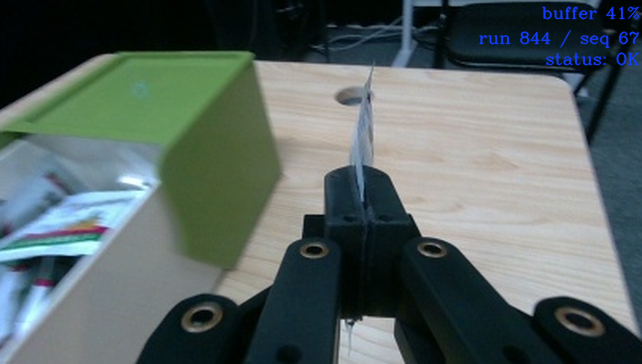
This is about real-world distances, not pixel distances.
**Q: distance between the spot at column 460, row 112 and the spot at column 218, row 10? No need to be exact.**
Around 133 centimeters.

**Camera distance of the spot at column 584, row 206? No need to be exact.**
Around 28 centimeters.

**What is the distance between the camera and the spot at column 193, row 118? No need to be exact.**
Around 21 centimeters.

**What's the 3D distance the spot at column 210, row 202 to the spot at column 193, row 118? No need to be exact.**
Around 6 centimeters.

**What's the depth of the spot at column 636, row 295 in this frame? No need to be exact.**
Around 75 centimeters.

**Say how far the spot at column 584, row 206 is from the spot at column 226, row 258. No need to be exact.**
Around 29 centimeters.

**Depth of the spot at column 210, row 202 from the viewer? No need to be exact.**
Around 23 centimeters.

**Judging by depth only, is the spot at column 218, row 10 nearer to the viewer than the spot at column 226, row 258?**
No.

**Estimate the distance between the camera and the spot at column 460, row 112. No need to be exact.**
Around 39 centimeters.

